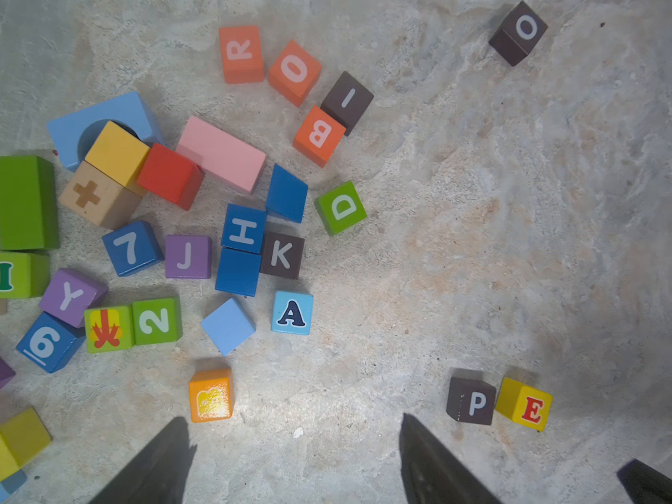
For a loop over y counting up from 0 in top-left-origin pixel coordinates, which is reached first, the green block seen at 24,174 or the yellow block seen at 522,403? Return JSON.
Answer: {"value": "the green block"}
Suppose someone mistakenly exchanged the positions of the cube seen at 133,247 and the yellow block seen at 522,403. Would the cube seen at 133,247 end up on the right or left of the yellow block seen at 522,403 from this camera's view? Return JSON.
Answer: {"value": "right"}
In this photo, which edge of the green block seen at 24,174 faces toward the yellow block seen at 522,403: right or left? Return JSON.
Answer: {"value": "right"}
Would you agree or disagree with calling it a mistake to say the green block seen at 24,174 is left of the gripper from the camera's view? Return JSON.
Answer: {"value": "disagree"}
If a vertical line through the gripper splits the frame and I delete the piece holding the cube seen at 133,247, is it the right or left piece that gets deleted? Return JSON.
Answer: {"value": "left"}
